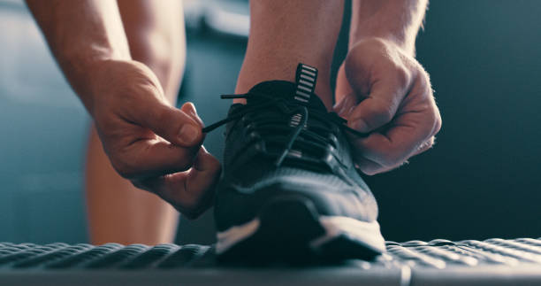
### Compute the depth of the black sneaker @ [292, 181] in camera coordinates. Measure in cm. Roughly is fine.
45 cm.

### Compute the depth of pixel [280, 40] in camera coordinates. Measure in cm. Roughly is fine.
62 cm.

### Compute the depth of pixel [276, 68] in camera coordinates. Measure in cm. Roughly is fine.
61 cm.

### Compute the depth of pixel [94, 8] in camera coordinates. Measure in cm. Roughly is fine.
58 cm.

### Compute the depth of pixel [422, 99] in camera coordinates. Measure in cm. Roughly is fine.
58 cm.

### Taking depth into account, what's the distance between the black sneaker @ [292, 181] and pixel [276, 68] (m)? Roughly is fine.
0.19 m.

